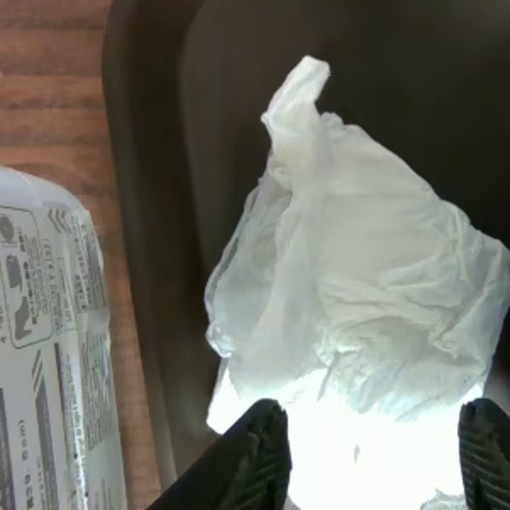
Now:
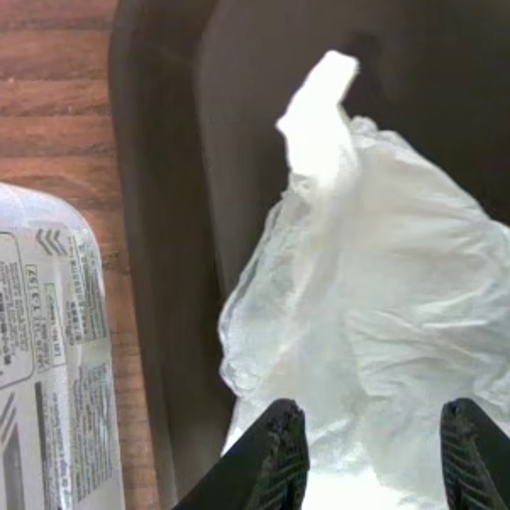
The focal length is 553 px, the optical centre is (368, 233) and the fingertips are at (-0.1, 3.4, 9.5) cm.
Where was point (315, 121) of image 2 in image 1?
[294, 117]
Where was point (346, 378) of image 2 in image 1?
[320, 336]
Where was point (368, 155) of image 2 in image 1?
[337, 145]
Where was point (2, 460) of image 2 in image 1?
[35, 405]
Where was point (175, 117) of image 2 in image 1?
[161, 112]
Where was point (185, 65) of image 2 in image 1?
[169, 64]
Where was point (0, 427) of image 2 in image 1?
[32, 378]
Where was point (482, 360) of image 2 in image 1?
[434, 315]
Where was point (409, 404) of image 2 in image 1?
[374, 355]
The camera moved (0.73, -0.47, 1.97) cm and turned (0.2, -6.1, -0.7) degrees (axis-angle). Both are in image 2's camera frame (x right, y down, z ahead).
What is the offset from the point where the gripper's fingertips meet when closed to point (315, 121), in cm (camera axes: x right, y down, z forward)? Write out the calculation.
Same point in image 1: (294, 117)
Lens distortion: small
Without the rotation = (294, 117) rotated by (-0.2, 6.1, 0.7) degrees = (355, 119)
Disparity in x = 355 - 315 = 40 px
Pixels from centre = 355 - 368 = -13 px
Depth = (focal length × move right - pixels from centre × move ahead) / disparity = (553 × 0.73 - (-13) × 1.97) / 40 = (403.69 - (-25.61)) / 40 = 429.3 / 40 = 10.7 cm
Right of the camera = (x - centre x) × depth / focal length = (315 - 368) × 10.7 / 553 = -1.0 cm
Down from the camera = (y - centre y) × depth / focal length = (121 - 233) × 10.7 / 553 = -2.2 cm
From the fingertips = (right, down, depth) - fingertips = (-1.0, -2.2, 10.7) - (-0.1, 3.4, 9.5) = (-0.9, -5.6, 1.2) cm
Between the fingers? no
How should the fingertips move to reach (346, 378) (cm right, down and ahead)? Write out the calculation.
Same point in image 1: (320, 336)
Lens distortion: small
Without the rotation = (320, 336) rotated by (-0.2, 6.1, 0.7) degrees = (378, 337)
Disparity in y = 337 - 378 = -41 px
Pixels from centre = 337 - 233 = 104 px
Depth = (focal length × move down - pixels from centre × move ahead) / disparity = (553 × (-0.47) - 104 × 1.97) / (-41) = (-259.91 - 204.88) / (-41) = -464.79 / (-41) = 11.3 cm
Right of the camera = (x - centre x) × depth / focal length = (346 - 368) × 11.3 / 553 = -0.4 cm
Down from the camera = (y - centre y) × depth / focal length = (378 - 233) × 11.3 / 553 = 3.0 cm
From the fingertips = (right, down, depth) - fingertips = (-0.4, 3.0, 11.3) - (-0.1, 3.4, 9.5) = (-0.3, -0.4, 1.8) cm
Between the fingers? no
